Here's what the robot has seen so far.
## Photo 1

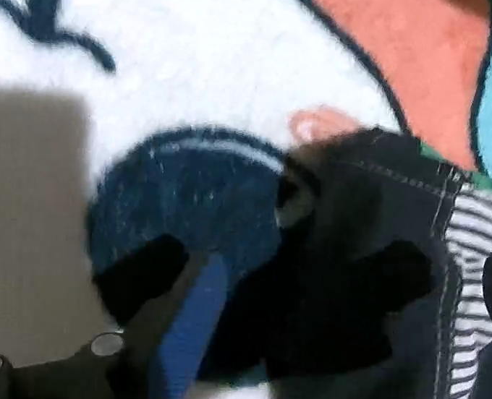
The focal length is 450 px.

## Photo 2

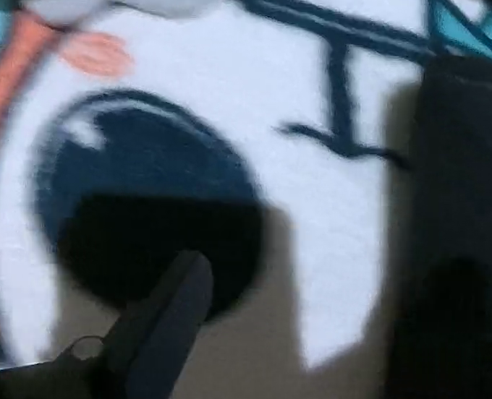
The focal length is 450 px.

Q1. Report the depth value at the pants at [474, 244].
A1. 134 mm

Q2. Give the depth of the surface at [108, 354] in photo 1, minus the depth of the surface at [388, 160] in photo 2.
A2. -104 mm

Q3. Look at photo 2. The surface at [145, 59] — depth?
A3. 195 mm

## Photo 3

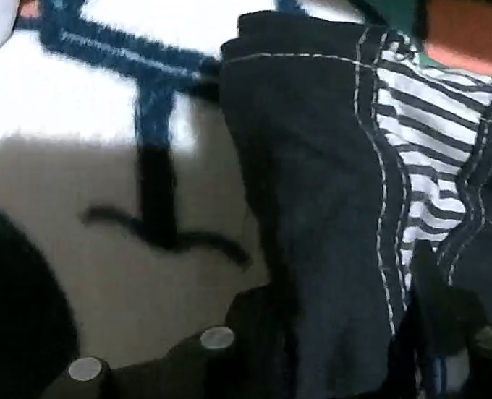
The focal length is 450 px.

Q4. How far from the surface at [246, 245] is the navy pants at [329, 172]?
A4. 64 mm

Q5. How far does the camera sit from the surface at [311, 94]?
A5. 100 mm

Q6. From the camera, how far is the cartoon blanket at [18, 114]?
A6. 143 mm

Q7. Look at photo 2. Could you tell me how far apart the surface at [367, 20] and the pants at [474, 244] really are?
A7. 122 mm

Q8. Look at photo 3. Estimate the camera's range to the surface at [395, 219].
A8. 97 mm

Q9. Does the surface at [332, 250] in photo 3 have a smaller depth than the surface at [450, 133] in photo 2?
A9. yep

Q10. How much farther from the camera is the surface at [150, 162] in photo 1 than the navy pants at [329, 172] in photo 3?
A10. 50 mm

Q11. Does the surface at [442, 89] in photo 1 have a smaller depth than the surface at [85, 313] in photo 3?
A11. nope

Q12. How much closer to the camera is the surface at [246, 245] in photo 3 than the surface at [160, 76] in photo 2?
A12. 38 mm

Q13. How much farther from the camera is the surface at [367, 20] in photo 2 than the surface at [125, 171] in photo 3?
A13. 47 mm

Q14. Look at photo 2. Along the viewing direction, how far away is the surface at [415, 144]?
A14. 156 mm

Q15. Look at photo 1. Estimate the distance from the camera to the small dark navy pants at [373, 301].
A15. 144 mm

